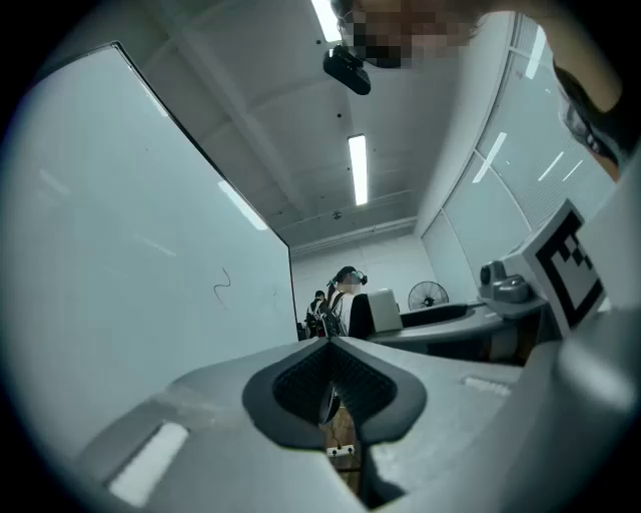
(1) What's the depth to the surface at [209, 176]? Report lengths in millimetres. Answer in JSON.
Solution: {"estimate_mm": 445}
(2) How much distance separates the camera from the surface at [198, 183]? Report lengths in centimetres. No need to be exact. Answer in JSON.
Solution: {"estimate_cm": 39}
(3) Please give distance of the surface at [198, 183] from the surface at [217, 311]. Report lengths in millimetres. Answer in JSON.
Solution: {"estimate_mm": 422}
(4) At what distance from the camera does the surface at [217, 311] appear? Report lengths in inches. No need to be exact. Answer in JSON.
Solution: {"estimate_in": 15}
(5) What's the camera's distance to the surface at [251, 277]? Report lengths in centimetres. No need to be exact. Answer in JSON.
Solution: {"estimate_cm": 61}
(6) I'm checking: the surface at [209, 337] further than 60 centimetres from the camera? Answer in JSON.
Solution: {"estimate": false}
